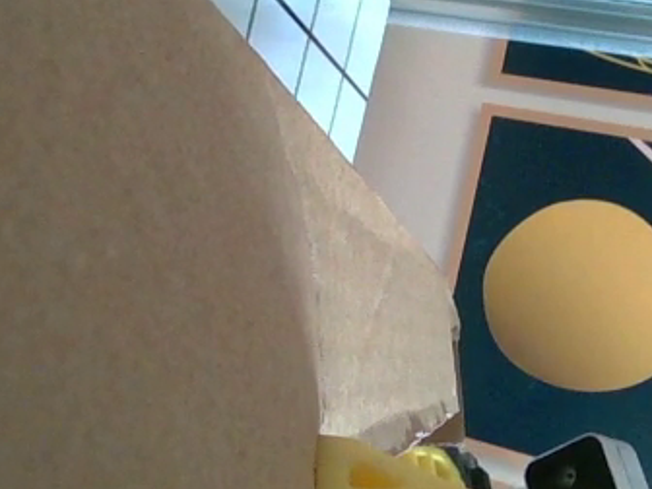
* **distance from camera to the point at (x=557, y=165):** 73.8 centimetres.
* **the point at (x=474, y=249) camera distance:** 75.2 centimetres.
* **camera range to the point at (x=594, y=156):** 73.0 centimetres.
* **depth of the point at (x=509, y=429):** 73.6 centimetres.
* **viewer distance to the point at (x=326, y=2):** 53.7 centimetres.
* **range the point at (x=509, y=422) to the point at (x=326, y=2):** 42.7 centimetres.
